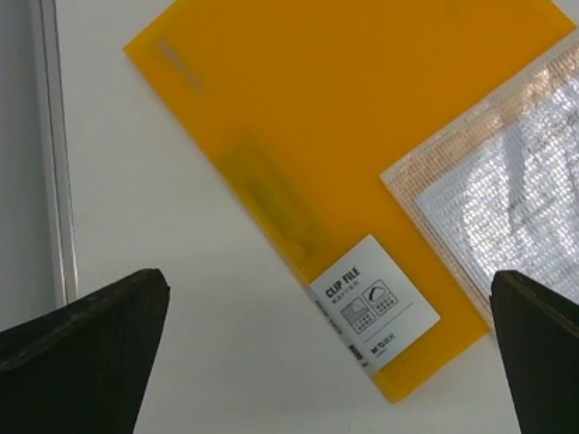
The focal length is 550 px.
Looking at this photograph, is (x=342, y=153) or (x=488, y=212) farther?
(x=342, y=153)

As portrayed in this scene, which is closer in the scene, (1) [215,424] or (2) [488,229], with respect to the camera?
(2) [488,229]

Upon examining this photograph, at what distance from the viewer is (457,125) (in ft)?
1.118

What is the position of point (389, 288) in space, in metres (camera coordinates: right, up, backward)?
(0.065, -0.046, -0.347)

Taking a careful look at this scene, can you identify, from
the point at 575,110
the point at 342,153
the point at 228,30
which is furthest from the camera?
the point at 228,30

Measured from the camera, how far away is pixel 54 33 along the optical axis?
0.471m

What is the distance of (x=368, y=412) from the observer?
0.358 meters

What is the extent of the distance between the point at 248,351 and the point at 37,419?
0.988 ft

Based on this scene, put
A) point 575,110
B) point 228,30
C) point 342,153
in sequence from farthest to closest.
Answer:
point 228,30
point 342,153
point 575,110

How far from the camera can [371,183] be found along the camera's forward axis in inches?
14.19

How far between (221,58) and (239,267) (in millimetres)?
152

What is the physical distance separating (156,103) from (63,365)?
1.131 ft

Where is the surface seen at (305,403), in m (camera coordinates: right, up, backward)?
(0.011, -0.127, -0.373)

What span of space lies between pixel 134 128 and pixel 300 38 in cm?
14.4

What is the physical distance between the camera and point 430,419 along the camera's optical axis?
0.343 m

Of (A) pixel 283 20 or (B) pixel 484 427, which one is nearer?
(B) pixel 484 427

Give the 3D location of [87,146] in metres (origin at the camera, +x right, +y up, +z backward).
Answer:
(-0.155, 0.055, -0.445)

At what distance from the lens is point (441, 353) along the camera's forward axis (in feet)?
1.116

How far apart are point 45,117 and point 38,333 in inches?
16.45

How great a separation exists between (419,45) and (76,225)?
0.292m

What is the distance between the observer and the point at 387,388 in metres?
0.352

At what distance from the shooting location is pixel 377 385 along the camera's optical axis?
0.355 metres

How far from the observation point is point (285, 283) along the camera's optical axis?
381mm
